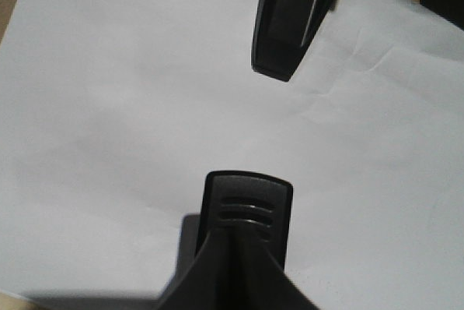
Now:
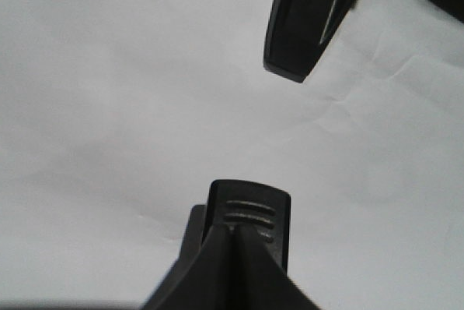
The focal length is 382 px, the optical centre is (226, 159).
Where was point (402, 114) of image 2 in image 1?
[382, 102]
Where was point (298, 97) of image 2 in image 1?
[285, 93]
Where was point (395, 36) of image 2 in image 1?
[374, 32]
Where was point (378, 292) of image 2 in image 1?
[366, 263]
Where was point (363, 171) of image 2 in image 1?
[348, 157]
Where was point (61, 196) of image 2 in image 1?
[76, 194]
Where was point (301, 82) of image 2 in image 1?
[287, 81]
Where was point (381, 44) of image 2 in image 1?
[361, 40]
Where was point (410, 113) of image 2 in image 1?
[390, 101]
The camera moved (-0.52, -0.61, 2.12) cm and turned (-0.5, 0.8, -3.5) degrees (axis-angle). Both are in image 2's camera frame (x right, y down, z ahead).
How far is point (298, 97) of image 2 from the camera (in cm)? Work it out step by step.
Match in image 1: (285, 93)
Lens distortion: small
Corrected for the turn = (285, 93) rotated by (0.5, -0.8, 3.5) degrees = (284, 93)
Parallax in x = 284 − 298 = -14 px
Pixels from centre = 284 − 226 = 58 px
Depth = (focal length × move right − pixels from centre × move ahead) ÷ parallax = (382 × (-0.52) − 58 × 2.12) ÷ (-14) = (-198.64 − 122.96) ÷ (-14) = -321.6 ÷ (-14) = 23.0 cm
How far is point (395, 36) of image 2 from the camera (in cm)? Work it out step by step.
Match in image 1: (374, 32)
Lens distortion: small
Corrected for the turn = (374, 32) rotated by (0.5, -0.8, 3.5) degrees = (376, 38)
Parallax in x = 376 − 395 = -19 px
Pixels from centre = 376 − 226 = 150 px
Depth = (focal length × move right − pixels from centre × move ahead) ÷ parallax = (382 × (-0.52) − 150 × 2.12) ÷ (-19) = (-198.64 − 318) ÷ (-19) = -516.64 ÷ (-19) = 27.2 cm
